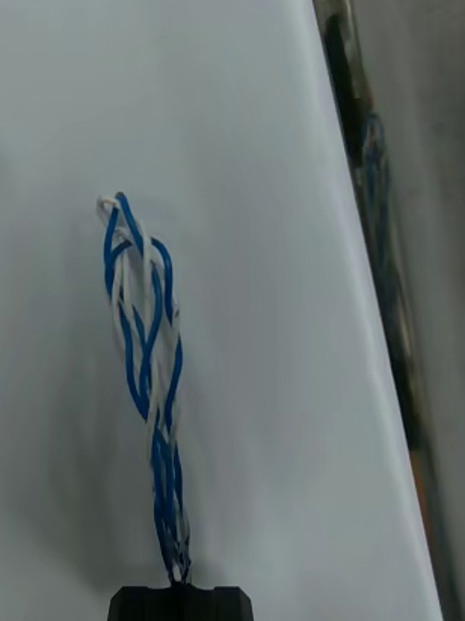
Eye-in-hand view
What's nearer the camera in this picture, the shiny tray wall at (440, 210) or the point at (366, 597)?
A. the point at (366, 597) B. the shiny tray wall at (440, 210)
B
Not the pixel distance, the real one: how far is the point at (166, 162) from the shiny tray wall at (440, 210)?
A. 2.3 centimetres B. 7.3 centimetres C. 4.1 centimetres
C
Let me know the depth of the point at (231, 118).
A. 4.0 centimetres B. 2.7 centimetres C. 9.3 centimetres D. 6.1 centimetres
C
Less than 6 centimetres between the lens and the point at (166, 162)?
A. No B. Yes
A
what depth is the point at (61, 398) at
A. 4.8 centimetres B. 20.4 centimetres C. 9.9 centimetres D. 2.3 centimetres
C
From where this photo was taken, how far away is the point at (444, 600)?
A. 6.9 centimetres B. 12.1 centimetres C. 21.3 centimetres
B
